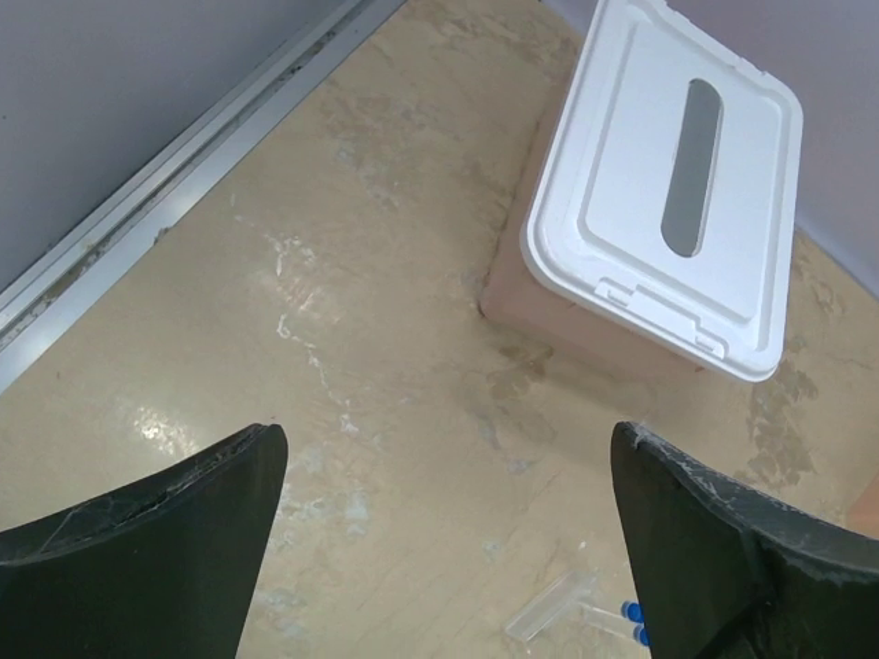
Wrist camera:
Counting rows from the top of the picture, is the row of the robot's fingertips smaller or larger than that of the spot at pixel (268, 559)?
Smaller
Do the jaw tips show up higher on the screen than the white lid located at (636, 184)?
No
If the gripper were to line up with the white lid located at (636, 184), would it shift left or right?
Right
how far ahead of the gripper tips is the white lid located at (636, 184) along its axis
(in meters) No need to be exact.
Approx. 0.27 meters
